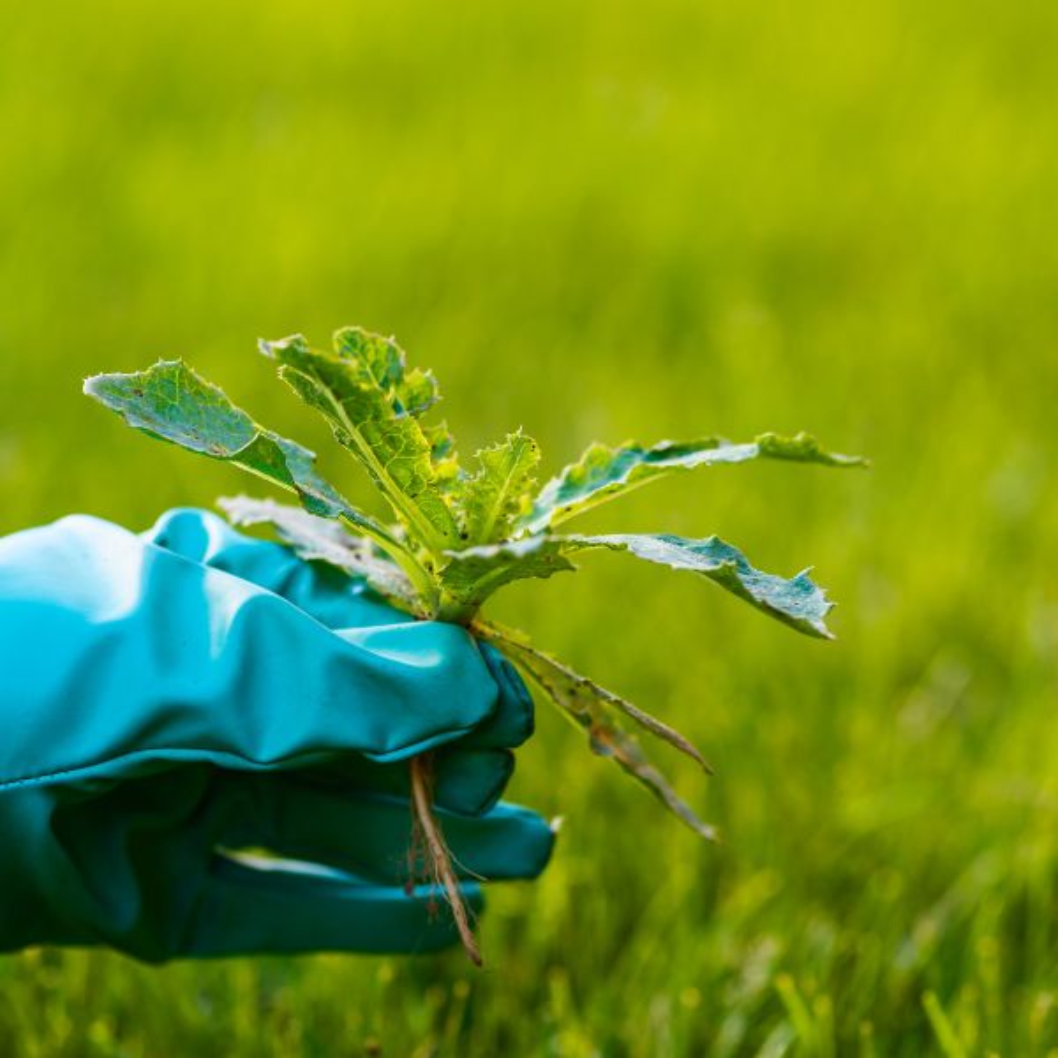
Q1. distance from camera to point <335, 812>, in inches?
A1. 25 inches.

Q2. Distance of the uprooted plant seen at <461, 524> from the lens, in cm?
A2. Depth: 58 centimeters.

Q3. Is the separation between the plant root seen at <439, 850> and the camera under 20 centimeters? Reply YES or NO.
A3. NO

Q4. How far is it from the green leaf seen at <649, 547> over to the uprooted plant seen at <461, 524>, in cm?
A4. About 5 centimeters, straight-line.

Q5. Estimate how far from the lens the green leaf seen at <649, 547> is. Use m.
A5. 0.55 meters from the camera.

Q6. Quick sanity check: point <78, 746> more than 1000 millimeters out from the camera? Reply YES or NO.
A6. NO

